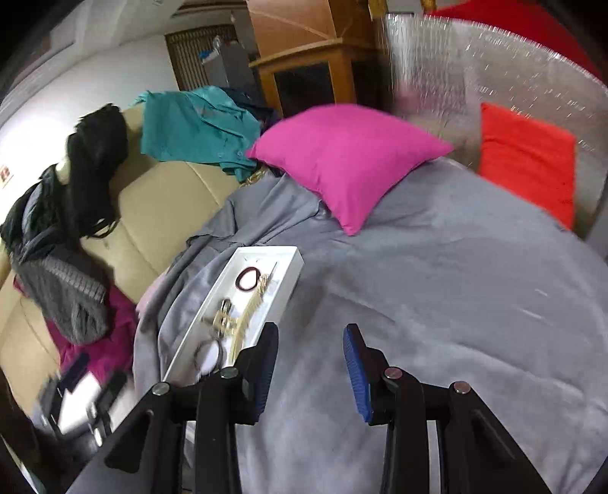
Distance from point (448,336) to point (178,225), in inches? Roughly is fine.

The distance is about 25 in.

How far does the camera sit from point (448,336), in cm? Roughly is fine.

The camera is 30 cm from point (448,336).

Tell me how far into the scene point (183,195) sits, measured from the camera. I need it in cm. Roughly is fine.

Approximately 54 cm.

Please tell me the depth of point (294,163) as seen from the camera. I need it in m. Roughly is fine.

I'd say 0.47 m.

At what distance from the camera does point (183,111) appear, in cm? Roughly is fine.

Maybe 55 cm.

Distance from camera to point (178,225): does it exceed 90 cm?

no

